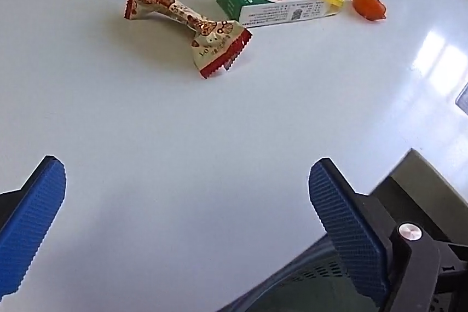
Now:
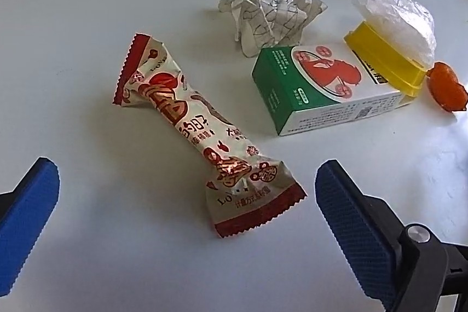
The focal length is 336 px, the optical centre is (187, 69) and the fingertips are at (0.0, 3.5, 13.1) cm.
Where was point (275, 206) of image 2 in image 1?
[235, 47]
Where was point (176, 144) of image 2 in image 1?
[169, 34]
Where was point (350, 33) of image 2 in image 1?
out of view
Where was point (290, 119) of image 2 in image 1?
[241, 13]
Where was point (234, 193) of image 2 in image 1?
[208, 42]
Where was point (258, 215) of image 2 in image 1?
[225, 57]
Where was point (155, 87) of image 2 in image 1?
out of view
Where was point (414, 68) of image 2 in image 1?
out of view
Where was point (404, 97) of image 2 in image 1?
[328, 6]
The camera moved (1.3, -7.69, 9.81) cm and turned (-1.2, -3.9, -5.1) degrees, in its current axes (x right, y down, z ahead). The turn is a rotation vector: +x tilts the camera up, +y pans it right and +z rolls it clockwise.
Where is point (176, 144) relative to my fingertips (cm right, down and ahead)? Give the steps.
Match in image 1: (169, 34)
Lens distortion: small
Without the rotation = (169, 34) rotated by (1.2, 3.9, 5.1) degrees = (195, 26)
Shift in y = 26 − 144 = -118 px
Pixels from centre = 26 − 69 = -43 px
Depth = (focal length × move down − pixels from centre × move ahead) ÷ shift = (336 × (-7.69) − (-43) × 9.81) ÷ (-118) = (-2583.84 − (-421.83)) ÷ (-118) = -2162.01 ÷ (-118) = 18.3 cm
Right of the camera = (x − centre x) × depth ÷ focal length = (176 − 187) × 18.3 ÷ 336 = -0.6 cm
Down from the camera = (y − centre y) × depth ÷ focal length = (144 − 69) × 18.3 ÷ 336 = 4.1 cm
From the fingertips = (right, down, depth) − fingertips = (-0.6, 4.1, 18.3) − (0.0, 3.5, 13.1) = (-0.6, 0.6, 5.2) cm
Between the fingers? no
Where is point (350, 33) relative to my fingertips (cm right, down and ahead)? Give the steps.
Match in image 1: out of view, so can't triangulate
Estimated depth ≈ 22.7 cm
Right of the camera ≈ 12.0 cm
Down from the camera ≈ -2.7 cm
From the fingertips = (right, down, depth) − fingertips = (12.0, -2.7, 22.7) − (0.0, 3.5, 13.1) = (12.0, -6.2, 9.6) cm
Between the fingers? no
